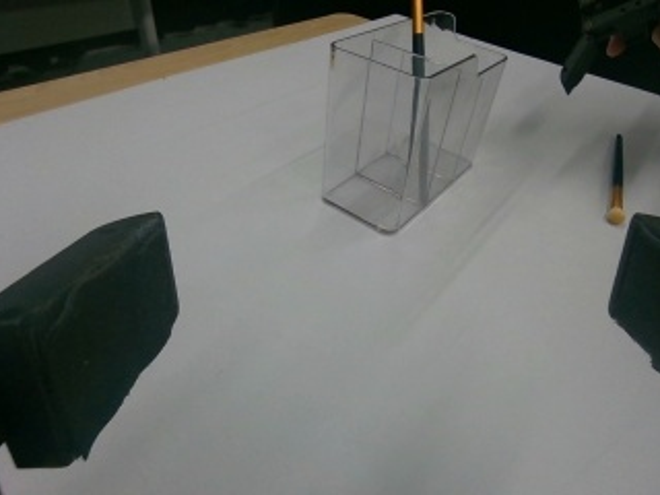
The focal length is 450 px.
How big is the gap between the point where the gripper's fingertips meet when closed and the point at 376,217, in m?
0.18

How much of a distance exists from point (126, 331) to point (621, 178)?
39.0 cm

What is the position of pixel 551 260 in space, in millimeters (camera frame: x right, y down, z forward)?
(142, 9, 277)

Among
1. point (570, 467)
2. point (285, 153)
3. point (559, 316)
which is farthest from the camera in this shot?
point (285, 153)

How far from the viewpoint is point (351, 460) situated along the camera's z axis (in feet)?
0.59

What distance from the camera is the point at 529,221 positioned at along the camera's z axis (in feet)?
1.00

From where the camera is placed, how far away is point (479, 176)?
1.136ft

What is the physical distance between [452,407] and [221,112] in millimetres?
308

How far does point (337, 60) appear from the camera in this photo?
239 mm

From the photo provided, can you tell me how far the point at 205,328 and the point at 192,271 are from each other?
42 mm

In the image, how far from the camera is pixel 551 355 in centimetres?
22.2

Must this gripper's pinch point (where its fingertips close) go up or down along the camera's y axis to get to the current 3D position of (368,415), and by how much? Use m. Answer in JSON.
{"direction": "down", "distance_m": 0.078}

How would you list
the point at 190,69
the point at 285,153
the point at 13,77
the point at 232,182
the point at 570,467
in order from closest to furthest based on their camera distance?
the point at 570,467 → the point at 232,182 → the point at 285,153 → the point at 190,69 → the point at 13,77

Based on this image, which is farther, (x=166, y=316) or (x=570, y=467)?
(x=570, y=467)

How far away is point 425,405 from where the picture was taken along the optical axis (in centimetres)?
19.9

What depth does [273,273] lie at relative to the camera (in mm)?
256

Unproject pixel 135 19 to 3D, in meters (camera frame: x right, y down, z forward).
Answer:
(-0.696, -0.819, 1.652)

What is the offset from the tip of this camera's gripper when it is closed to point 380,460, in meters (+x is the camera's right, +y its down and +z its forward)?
(0.008, 0.091, 0.073)

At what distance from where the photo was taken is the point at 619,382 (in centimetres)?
21.2

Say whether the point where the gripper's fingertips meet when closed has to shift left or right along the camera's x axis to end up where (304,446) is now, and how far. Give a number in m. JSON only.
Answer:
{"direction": "left", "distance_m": 0.023}

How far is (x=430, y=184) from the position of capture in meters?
0.29

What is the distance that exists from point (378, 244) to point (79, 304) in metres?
0.23

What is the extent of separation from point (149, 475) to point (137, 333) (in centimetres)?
12.4

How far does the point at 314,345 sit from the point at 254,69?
34.7cm

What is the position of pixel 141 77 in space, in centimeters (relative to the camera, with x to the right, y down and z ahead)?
(-19.3, -17.5, 47.4)

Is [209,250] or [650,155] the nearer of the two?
[209,250]
